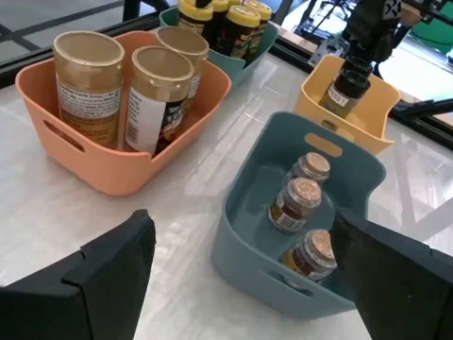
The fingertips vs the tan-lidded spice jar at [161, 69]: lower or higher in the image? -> Lower
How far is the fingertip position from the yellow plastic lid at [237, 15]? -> 40.8 centimetres
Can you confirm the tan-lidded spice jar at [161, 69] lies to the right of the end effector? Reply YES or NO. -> NO
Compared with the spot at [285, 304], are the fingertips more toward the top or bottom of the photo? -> Top
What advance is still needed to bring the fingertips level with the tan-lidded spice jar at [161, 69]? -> 20.7 centimetres
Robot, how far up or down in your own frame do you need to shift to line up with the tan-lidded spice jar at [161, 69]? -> Up by 4.9 centimetres
